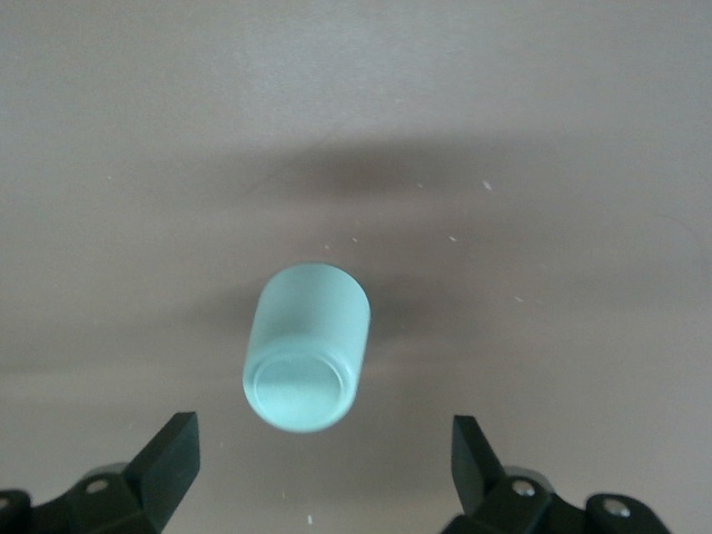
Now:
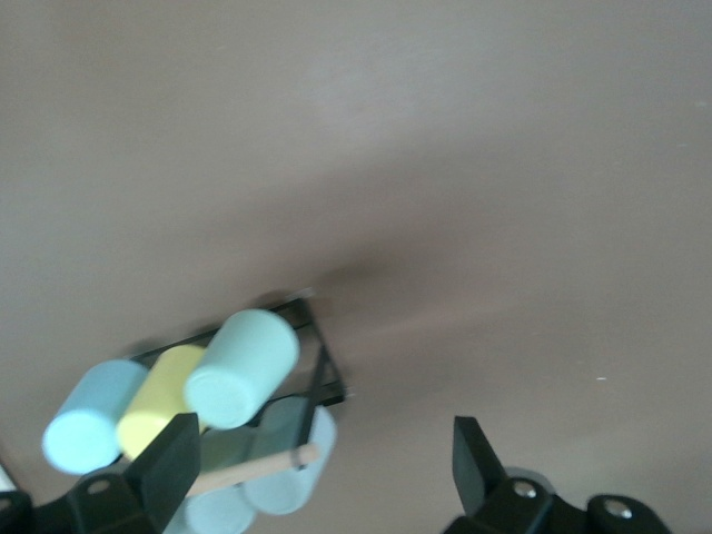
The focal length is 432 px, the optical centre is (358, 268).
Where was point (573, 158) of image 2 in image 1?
[285, 216]
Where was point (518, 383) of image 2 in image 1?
[193, 499]
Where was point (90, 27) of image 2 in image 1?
out of view
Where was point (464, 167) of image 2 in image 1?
[114, 185]
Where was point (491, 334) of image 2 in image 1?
[154, 430]
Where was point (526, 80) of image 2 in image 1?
[219, 73]
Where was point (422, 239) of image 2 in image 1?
[48, 277]
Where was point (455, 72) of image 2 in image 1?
[100, 25]
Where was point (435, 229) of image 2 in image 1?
[69, 268]
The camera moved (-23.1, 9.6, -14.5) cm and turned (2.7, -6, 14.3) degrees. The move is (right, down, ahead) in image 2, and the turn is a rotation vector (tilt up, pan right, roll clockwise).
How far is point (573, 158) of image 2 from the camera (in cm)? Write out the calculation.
In image 1: (285, 216)
Lens distortion: small
Without the rotation = (285, 216) rotated by (-2.7, 6, -14.3) degrees = (323, 251)
Parallax in x = 323 - 573 = -250 px
Pixels from centre = 323 - 358 = -35 px
Depth = (focal length * move right - pixels from centre * move ahead) / parallax = (432 * (-23.1) - (-35) * (-14.5)) / (-250) = (-9979.2 - 507.5) / (-250) = -10486.7 / (-250) = 41.9 cm
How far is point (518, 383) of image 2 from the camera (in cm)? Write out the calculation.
In image 1: (193, 499)
Lens distortion: small
Without the rotation = (193, 499) rotated by (-2.7, 6, -14.3) degrees = (303, 547)
Parallax in x = 303 - 518 = -215 px
Pixels from centre = 303 - 358 = -55 px
Depth = (focal length * move right - pixels from centre * move ahead) / parallax = (432 * (-23.1) - (-55) * (-14.5)) / (-215) = (-9979.2 - 797.5) / (-215) = -10776.7 / (-215) = 50.1 cm
